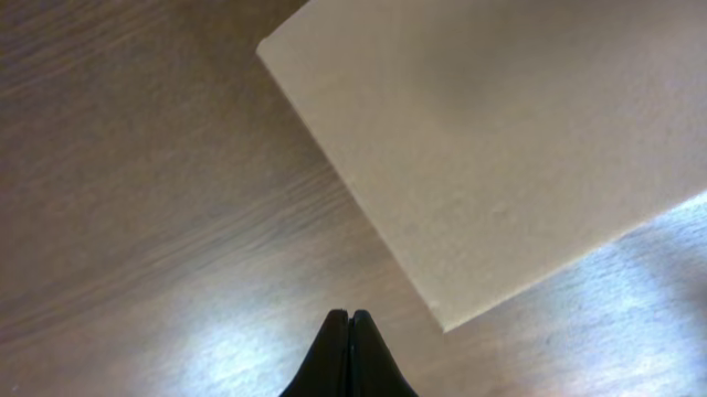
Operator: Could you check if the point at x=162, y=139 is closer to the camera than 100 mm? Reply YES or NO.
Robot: NO
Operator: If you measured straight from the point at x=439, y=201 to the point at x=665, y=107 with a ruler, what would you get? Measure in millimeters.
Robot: 80 mm
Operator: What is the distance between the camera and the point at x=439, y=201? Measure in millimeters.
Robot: 134 mm
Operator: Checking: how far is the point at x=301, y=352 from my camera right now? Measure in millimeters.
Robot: 312 mm
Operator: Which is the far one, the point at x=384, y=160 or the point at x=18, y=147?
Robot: The point at x=18, y=147
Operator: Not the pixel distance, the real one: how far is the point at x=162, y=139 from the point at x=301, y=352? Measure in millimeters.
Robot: 206 mm
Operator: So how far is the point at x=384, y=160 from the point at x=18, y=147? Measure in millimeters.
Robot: 287 mm
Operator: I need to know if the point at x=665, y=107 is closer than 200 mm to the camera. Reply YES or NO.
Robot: YES
